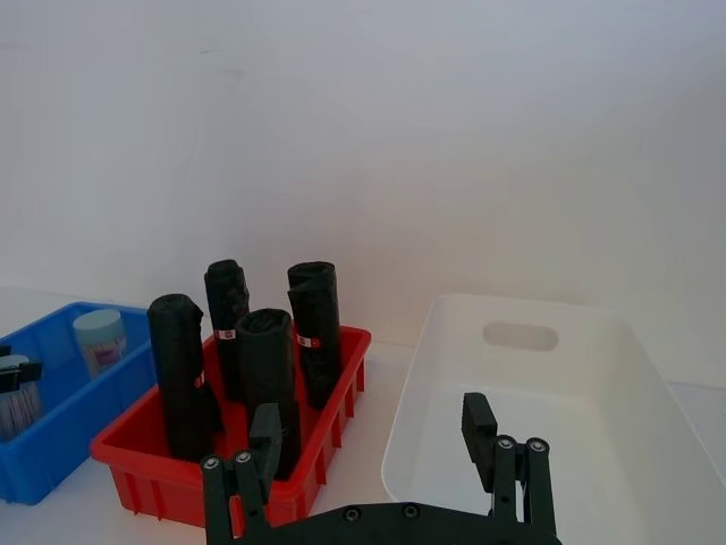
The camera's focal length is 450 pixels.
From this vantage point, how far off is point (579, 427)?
44.9 centimeters
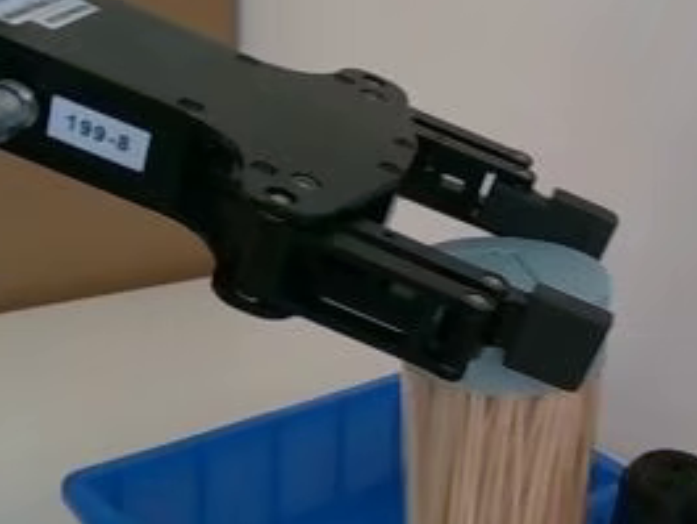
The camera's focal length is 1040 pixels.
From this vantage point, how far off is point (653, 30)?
62.0 centimeters
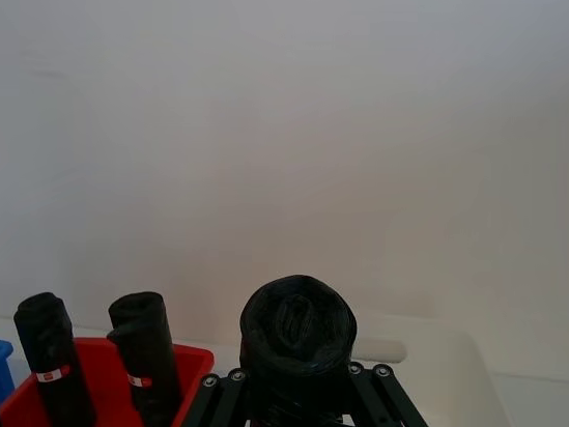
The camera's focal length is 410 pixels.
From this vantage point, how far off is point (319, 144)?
42.6 centimeters
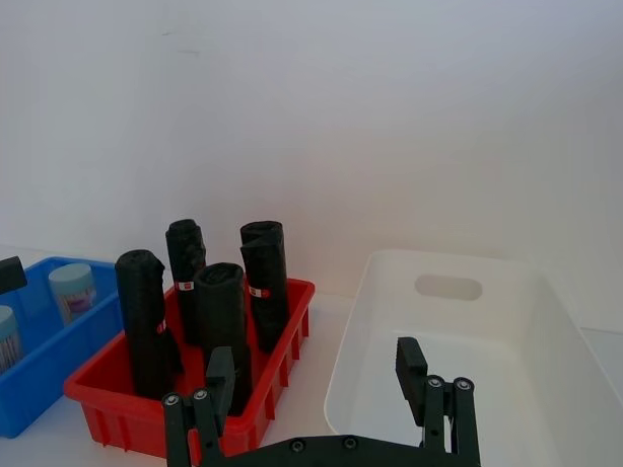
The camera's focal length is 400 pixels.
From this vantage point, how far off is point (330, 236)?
59.1 centimeters
